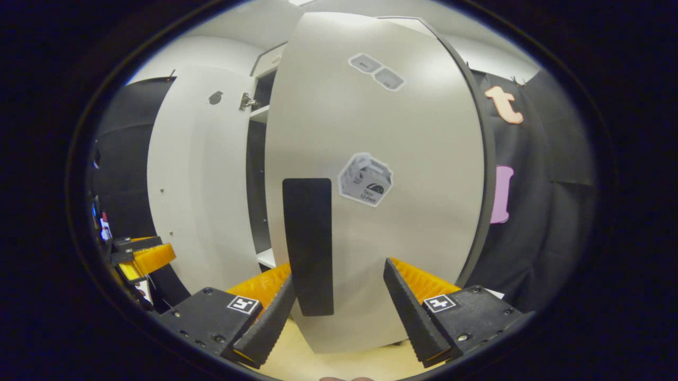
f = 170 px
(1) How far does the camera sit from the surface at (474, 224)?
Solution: ~0.167m
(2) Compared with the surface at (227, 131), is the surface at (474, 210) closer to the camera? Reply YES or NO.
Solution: YES
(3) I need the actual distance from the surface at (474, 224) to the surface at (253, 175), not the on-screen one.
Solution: ~0.489m
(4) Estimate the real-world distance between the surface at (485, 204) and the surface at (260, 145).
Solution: ~0.520m
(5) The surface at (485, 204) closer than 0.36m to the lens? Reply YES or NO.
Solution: YES
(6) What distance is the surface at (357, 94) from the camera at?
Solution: ~0.150m
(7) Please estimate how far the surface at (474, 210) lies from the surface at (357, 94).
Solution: ~0.209m
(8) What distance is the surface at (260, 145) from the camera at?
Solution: ~0.423m
